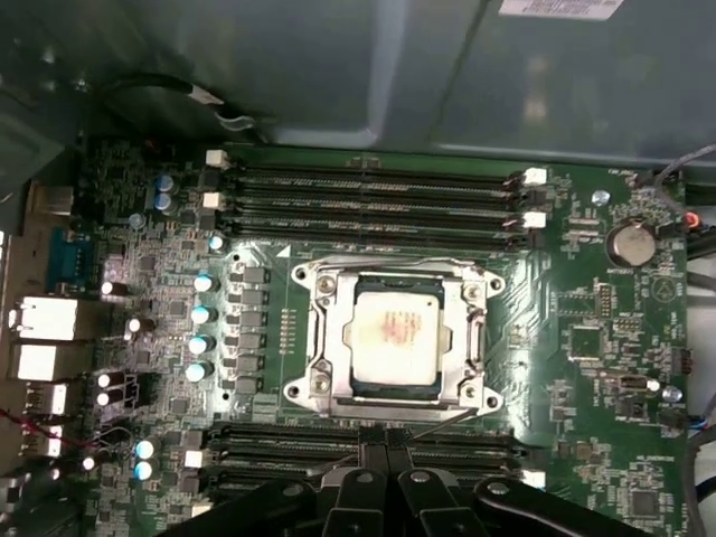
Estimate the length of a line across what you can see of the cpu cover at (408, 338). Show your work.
Actual span: about 8.3 cm
Opposite edges: (308, 336), (485, 340)
Apparent span = sqrt((485 - 308)^2 + (340 - 336)^2) = 177 px
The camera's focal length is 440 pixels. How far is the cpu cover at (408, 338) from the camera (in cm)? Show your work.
Distance = focal length * actual span / apparent span = 440 * 8.3 / 177 = 20.6 cm
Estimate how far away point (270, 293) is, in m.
0.213
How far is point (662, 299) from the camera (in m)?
0.216
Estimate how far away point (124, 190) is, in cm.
21.6
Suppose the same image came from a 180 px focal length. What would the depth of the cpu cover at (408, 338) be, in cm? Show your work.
Distance = focal length * actual span / apparent span = 180 * 8.3 / 177 = 8.4 cm
